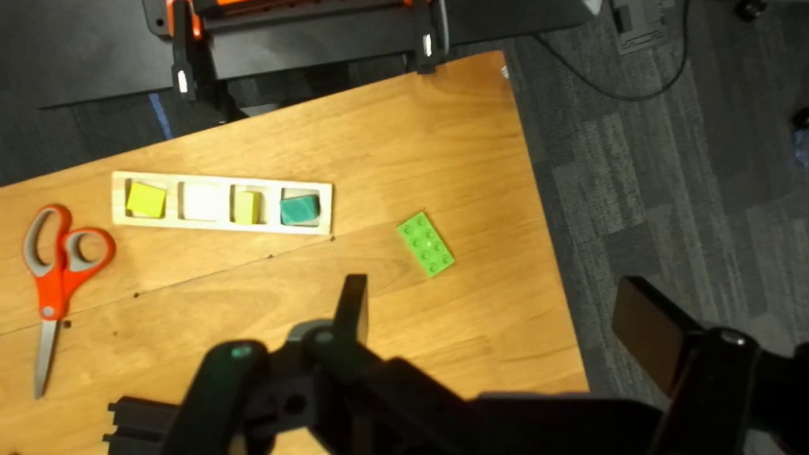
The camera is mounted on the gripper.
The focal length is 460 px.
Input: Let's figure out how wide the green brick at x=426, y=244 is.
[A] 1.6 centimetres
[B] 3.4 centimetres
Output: B
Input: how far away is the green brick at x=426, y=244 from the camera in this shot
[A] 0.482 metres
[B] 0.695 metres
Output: A
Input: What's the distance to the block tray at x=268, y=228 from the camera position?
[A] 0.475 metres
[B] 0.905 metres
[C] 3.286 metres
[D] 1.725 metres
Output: A
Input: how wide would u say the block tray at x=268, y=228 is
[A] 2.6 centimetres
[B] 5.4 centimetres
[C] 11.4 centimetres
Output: B
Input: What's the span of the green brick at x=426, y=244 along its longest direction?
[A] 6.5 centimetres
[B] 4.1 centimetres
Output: A
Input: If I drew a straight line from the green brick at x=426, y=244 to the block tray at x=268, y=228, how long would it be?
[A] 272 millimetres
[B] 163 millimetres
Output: B
